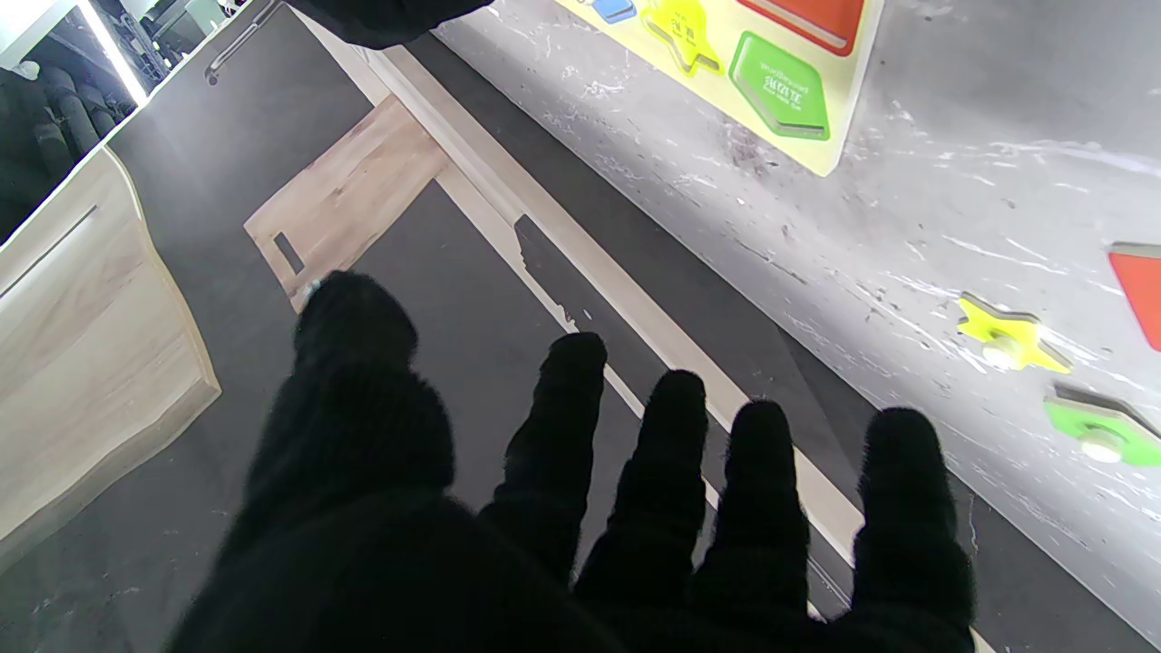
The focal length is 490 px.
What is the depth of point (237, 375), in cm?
58.2
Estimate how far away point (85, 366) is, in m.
0.626
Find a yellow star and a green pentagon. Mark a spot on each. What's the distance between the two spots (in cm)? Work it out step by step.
Yellow star: pixel (1008, 325), depth: about 18.7 cm
Green pentagon: pixel (780, 85), depth: about 18.1 cm
Gap in the image plane: about 12.6 cm
Depth gap = 18.7 - 18.1 = 0.6 cm
Total distance = sqrt(gap in the image plane^2 + depth gap^2) = sqrt(12.6^2 + 0.6^2) = 12.6 cm
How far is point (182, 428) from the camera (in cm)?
58.0
